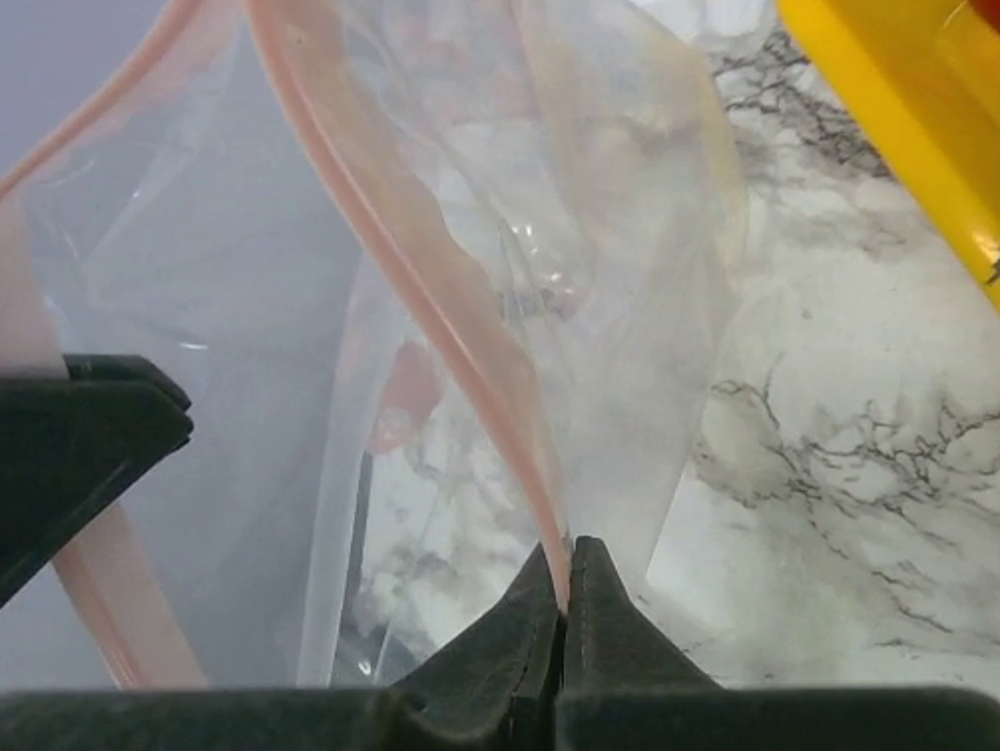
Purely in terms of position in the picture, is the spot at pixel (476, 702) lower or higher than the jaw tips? lower
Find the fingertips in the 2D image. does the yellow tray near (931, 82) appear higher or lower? higher
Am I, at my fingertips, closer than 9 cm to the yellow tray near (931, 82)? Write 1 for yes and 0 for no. 0
